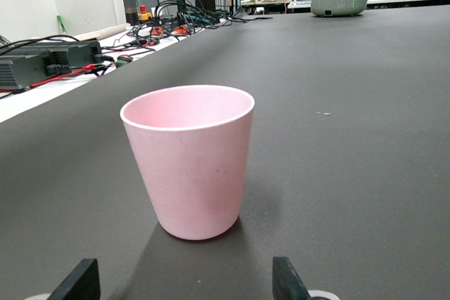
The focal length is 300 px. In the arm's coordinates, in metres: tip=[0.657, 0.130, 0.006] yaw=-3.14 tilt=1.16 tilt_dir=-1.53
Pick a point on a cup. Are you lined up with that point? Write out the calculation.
Cup: pixel (190, 158)
Spot straight below the gripper: (188, 280)
Error right in the picture ≈ 0.009 m
Error up in the picture ≈ 0.018 m
Picture right, in the arm's axes = (cos(yaw), sin(yaw)) = (cos(-3.14), sin(-3.14)) = (-1.000, -0.002)
Picture up, in the arm's axes = (-sin(yaw), cos(yaw)) = (0.002, -1.000)
Move = error right × picture right + error up × picture up = 0.009 × (-1.000, -0.002) + 0.018 × (0.002, -1.000) = (-0.009, -0.018) m
Target = tip + move = (0.657, 0.130) + (-0.009, -0.018) = (0.648, 0.112) m
Distance to move = √((-0.009)² + (-0.018)²) = 0.02012 m
Lined up (within 0.02 m)? 0.02012 ≥ 0.02, so no
